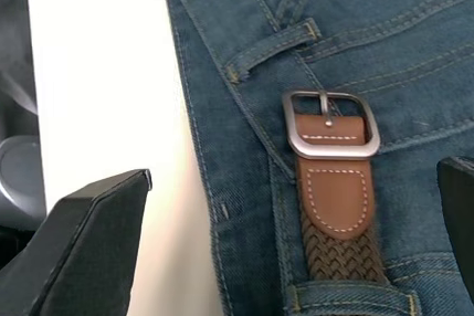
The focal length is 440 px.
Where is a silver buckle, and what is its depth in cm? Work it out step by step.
Location: (322, 151)
Opposite edges: (286, 125), (376, 125)
Apparent size = 376 - 286 = 90 px
Actual size ~ 4.2 cm
Distance = focal length * actual size / apparent size = 440 * 4.2 / 90 = 20.5 cm
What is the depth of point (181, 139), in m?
0.24
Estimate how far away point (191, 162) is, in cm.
23.3
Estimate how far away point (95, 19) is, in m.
0.29
